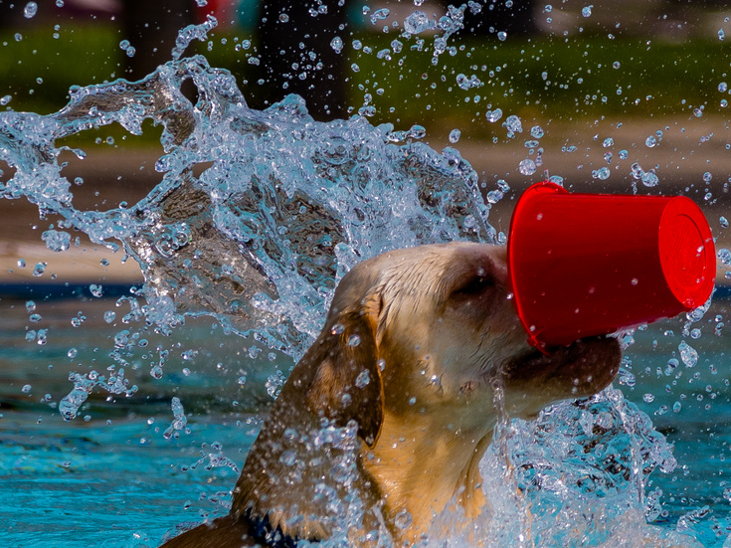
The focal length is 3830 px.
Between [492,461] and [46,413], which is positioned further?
[46,413]

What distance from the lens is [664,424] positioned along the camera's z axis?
10.2 m

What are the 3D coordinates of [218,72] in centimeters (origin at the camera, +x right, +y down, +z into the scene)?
(-35, -48, 904)

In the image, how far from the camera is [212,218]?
953 cm

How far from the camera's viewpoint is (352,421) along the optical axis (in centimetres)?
645

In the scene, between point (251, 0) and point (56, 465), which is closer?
point (56, 465)

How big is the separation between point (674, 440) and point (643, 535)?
2.35 metres

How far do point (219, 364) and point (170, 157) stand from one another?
2656mm

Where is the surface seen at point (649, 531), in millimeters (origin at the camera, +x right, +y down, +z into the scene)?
(565, 512, 7607)

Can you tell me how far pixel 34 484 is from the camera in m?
8.96

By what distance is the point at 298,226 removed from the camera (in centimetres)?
928

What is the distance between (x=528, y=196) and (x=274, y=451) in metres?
0.63

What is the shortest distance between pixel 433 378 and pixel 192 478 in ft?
8.52

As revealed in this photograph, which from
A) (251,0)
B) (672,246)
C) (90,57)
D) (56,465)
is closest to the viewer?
(672,246)

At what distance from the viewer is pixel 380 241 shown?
8714 millimetres

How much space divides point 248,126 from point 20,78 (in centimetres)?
1051

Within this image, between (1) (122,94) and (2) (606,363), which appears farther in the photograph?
(1) (122,94)

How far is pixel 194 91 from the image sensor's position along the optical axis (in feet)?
54.7

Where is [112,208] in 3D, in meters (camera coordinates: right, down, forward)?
(-0.93, -0.24, 14.16)

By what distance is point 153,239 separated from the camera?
9694 mm

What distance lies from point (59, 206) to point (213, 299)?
1.60ft

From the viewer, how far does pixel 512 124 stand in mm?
9428

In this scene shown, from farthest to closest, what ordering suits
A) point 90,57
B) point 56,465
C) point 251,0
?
point 251,0
point 90,57
point 56,465
